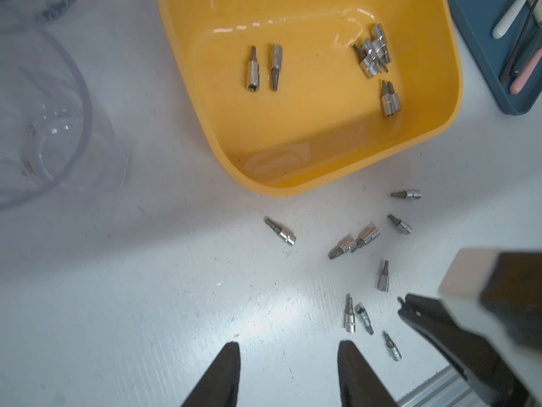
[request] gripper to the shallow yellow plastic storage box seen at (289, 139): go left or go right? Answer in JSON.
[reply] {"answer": "right"}
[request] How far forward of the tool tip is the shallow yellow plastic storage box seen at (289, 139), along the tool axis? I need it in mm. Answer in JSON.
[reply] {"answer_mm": 180}
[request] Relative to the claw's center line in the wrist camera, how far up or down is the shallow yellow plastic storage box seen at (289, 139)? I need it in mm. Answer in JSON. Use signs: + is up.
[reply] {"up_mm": 44}
